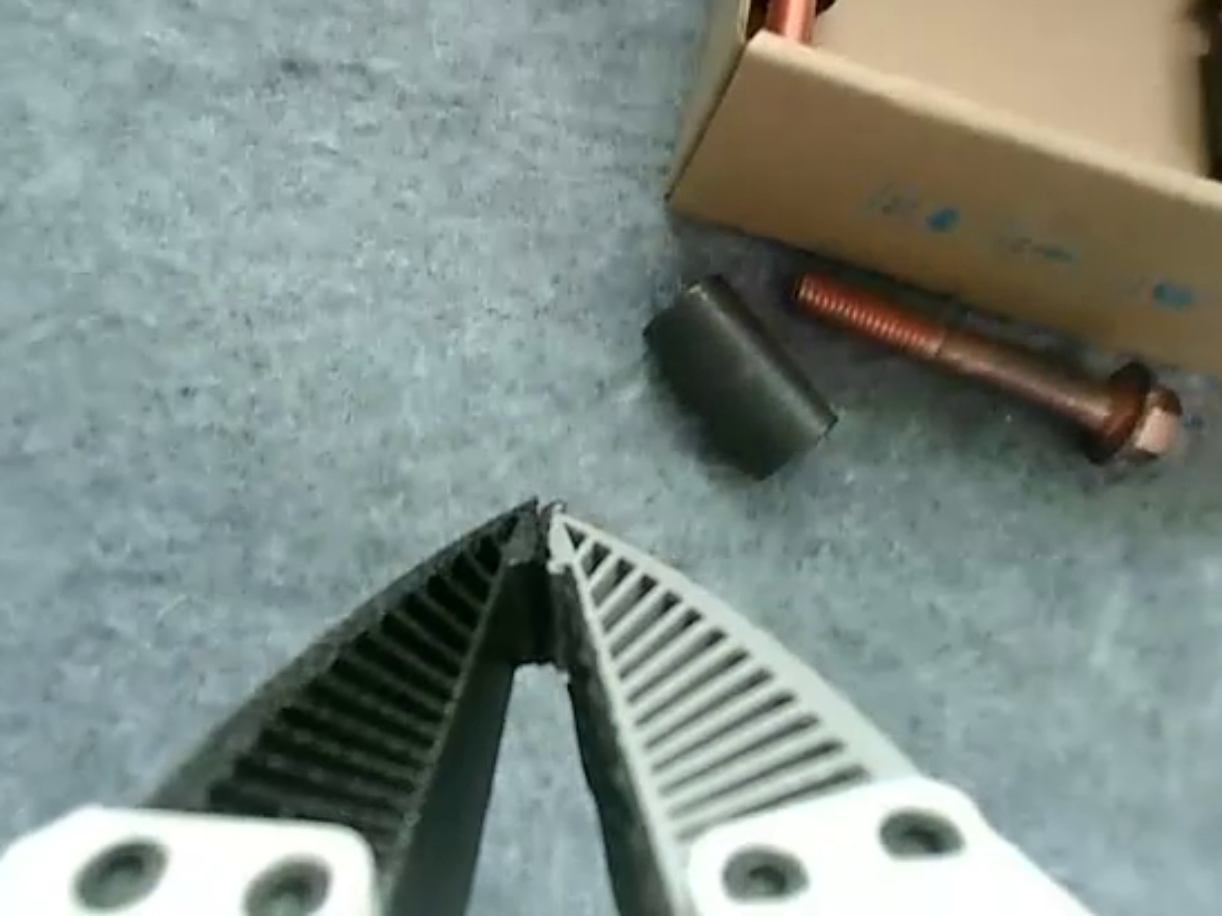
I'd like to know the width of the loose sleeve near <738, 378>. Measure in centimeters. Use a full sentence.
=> From the image, the width of the loose sleeve near <738, 378> is estimated at 2.0 centimeters.
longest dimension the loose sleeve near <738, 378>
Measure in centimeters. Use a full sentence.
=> Based on the photo, the length of the loose sleeve near <738, 378> is estimated at 3.4 centimeters.
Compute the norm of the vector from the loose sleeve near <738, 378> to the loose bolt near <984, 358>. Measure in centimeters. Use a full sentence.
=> Taking depth into account, the loose sleeve near <738, 378> and the loose bolt near <984, 358> are 5.1 centimeters apart.
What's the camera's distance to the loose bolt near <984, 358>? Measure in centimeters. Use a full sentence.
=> The estimated depth of the loose bolt near <984, 358> from the camera is 18.9 centimeters.
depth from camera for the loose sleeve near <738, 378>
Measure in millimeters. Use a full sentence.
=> The camera is separated from the loose sleeve near <738, 378> by 172 millimeters.
